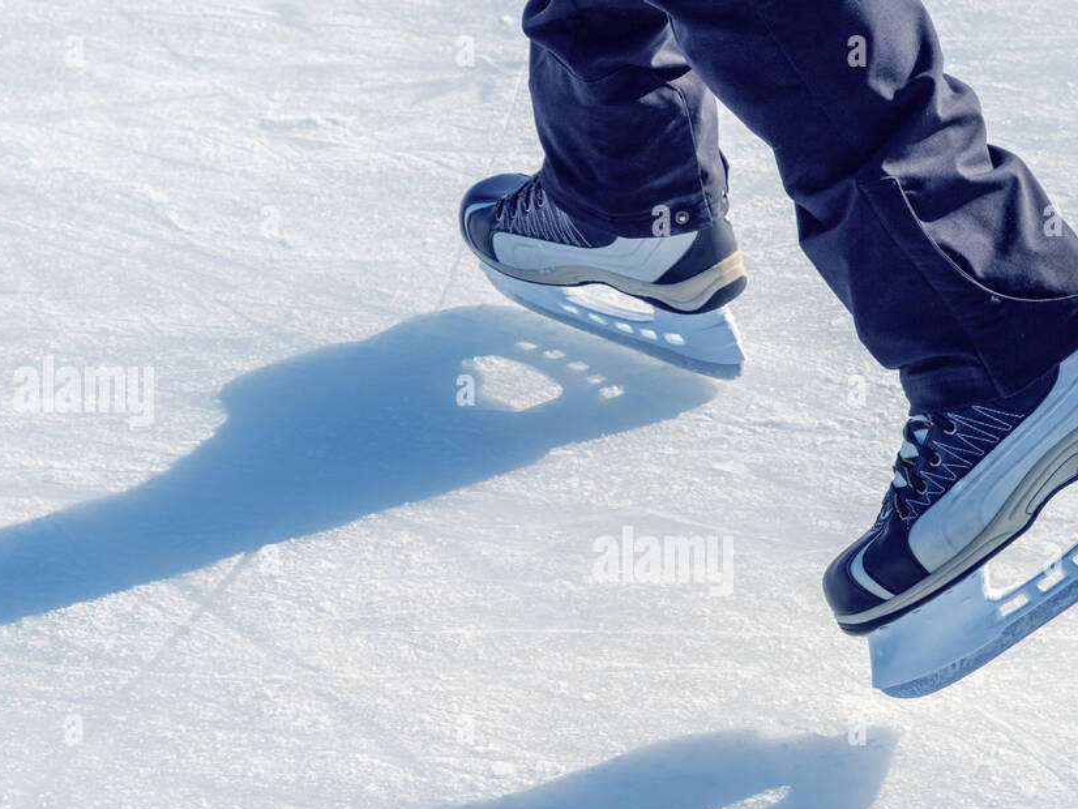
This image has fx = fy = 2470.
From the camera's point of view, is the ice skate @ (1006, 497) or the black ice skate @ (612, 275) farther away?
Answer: The black ice skate is further.
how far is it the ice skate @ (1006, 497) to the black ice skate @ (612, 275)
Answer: Looks like 48.3 cm.
